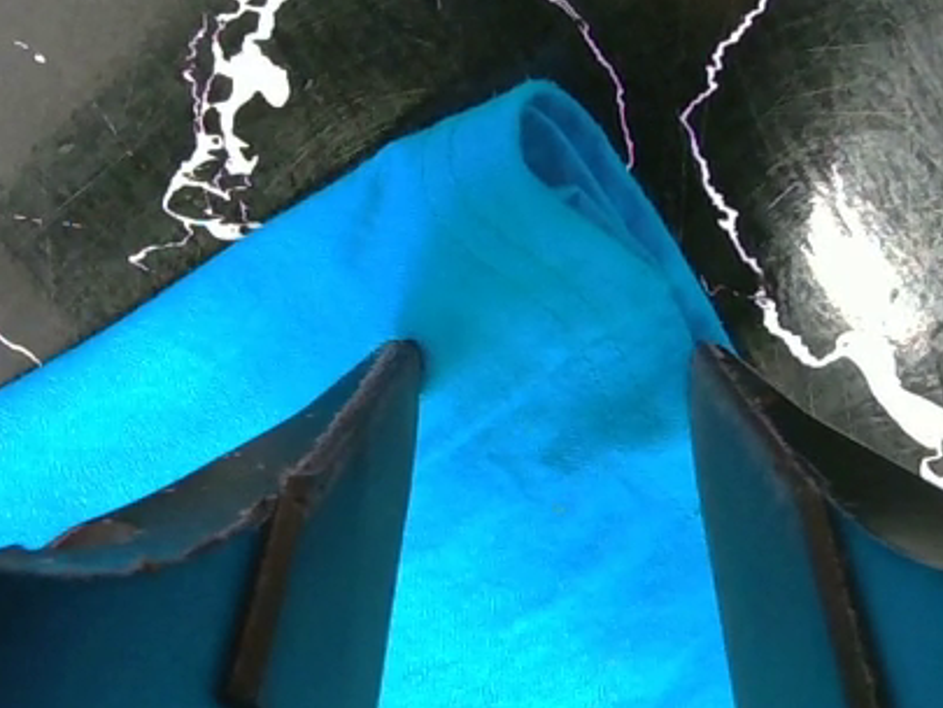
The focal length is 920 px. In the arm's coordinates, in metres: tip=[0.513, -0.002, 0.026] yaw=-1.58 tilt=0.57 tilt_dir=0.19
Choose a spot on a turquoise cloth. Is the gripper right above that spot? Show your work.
Turquoise cloth: at (555, 655)
Where the gripper would land: (556, 349)
Gap right in the image ~ -0.002 m
Gap up in the image ~ -0.072 m
Image right, in the arm's axes = (cos(yaw), sin(yaw)) = (cos(-1.58), sin(-1.58)) = (-0.009, -1.000)
Image up, in the arm's axes = (-sin(yaw), cos(yaw)) = (1.000, -0.009)
Move = gap right * image right + gap up * image up = -0.002 * (-0.009, -1.000) + (-0.072) * (1.000, -0.009) = (-0.072, 0.003) m
New position = tip + move = (0.513, -0.002) + (-0.072, 0.003) = (0.441, 0.001) m
Length of the move = sqrt((-0.072)**2 + 0.003**2) = 0.072 m
Lined up (within 0.02 m)? 0.072 >= 0.02, so no
